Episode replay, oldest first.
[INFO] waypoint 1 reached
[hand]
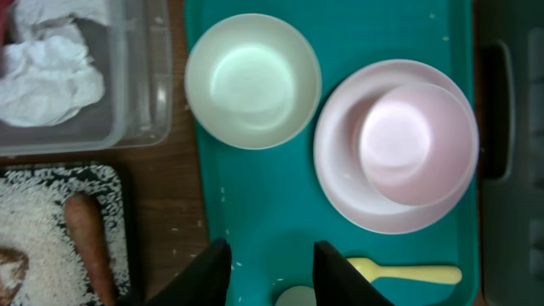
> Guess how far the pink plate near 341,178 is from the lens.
About 30.6cm
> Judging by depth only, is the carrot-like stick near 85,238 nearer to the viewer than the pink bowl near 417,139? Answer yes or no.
Yes
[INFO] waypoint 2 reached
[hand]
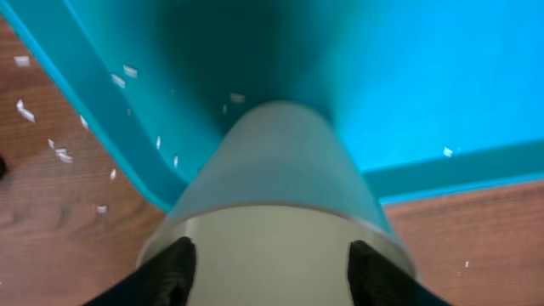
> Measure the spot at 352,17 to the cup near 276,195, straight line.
About 8.3cm
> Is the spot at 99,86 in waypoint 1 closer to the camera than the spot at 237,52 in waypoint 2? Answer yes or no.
No
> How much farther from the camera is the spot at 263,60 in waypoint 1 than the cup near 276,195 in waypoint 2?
21.8cm
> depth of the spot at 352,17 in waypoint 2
About 11.0cm
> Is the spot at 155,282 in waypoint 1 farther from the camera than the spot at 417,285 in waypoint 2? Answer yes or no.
Yes
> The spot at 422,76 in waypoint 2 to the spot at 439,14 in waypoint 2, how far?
About 2.6cm
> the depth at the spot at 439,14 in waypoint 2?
About 10.8cm
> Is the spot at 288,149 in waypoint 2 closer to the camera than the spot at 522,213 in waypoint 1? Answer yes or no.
Yes
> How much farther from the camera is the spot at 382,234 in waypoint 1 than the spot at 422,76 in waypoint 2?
17.8cm
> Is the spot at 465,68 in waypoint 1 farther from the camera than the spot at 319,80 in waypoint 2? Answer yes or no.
Yes
